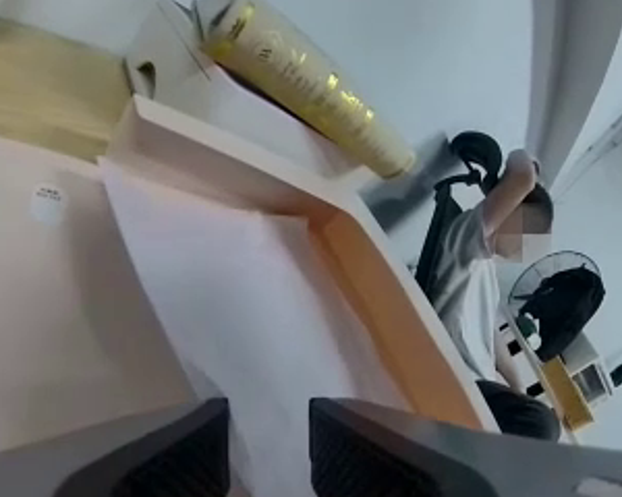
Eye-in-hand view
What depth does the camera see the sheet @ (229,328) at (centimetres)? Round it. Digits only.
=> 17
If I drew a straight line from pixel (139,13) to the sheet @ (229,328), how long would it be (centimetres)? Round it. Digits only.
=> 34
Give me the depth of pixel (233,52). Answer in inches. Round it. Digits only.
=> 7
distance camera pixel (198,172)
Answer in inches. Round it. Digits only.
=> 7
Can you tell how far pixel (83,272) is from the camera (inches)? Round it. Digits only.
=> 5
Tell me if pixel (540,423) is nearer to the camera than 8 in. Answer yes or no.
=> No.
